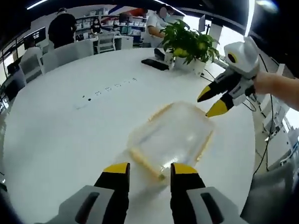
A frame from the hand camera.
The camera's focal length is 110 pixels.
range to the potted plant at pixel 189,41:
0.446 m
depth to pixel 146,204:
0.133 m
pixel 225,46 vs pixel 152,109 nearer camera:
Pixel 225,46
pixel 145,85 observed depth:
0.401 m
